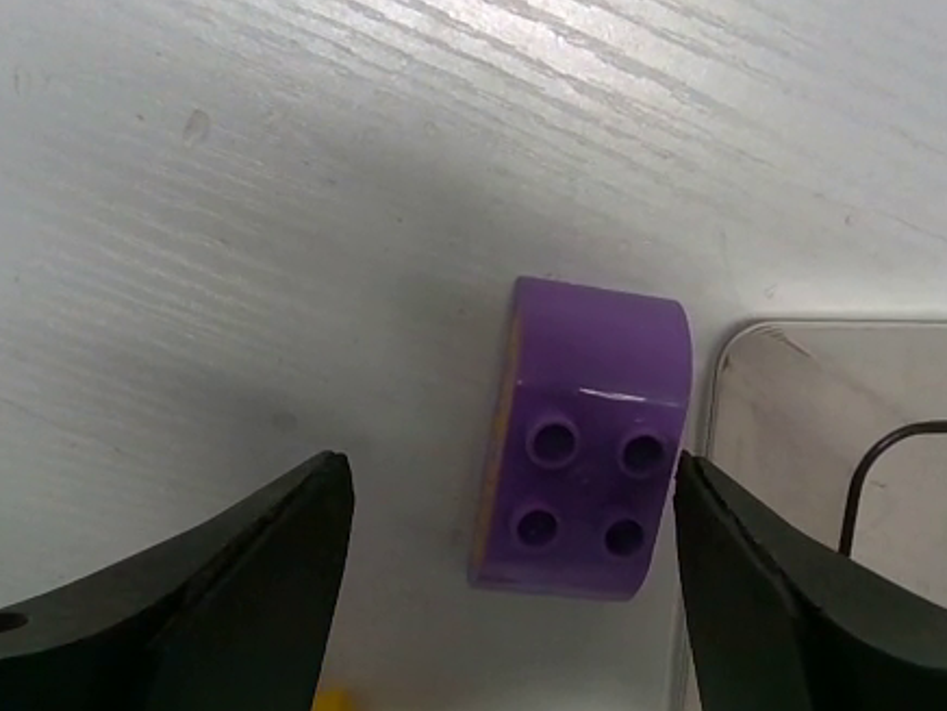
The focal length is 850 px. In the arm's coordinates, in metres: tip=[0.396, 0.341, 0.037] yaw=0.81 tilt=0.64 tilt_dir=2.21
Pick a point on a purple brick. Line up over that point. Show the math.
Purple brick: pixel (598, 368)
Spot straight below the gripper: (511, 477)
Error right in the picture ≈ 0.015 m
Error up in the picture ≈ 0.019 m
Picture right, in the arm's axes = (cos(yaw), sin(yaw)) = (cos(0.81), sin(0.81)) = (0.689, 0.724)
Picture up, in the arm's axes = (-sin(yaw), cos(yaw)) = (-0.724, 0.689)
Move = error right · picture right + error up · picture up = 0.015 · (0.689, 0.724) + 0.019 · (-0.724, 0.689) = (-0.003, 0.024) m
Goal = tip + move = (0.396, 0.341) + (-0.003, 0.024) = (0.393, 0.365) m
Distance to move = √((-0.003)² + 0.024²) = 0.024 m
Already lined up (within 0.02 m)? 0.024 ≥ 0.02, so no
